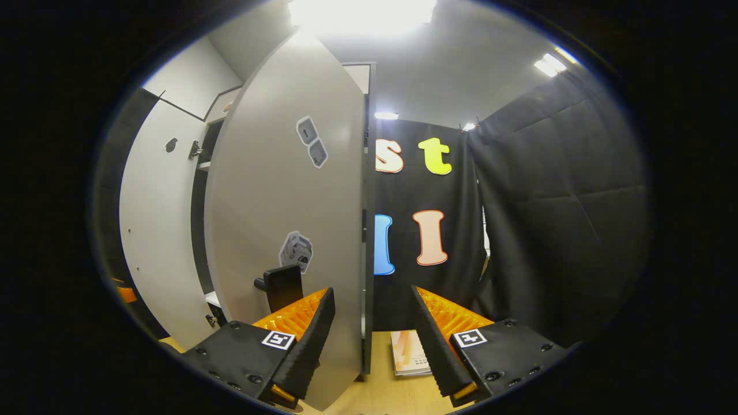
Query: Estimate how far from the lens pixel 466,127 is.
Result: 109.6 cm
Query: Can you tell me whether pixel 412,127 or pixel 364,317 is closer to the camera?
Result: pixel 364,317
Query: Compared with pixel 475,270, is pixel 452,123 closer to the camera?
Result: no
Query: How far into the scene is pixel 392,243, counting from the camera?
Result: 83.2 cm
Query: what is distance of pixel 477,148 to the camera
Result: 93.7 cm
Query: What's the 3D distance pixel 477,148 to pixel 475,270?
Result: 82.7 cm
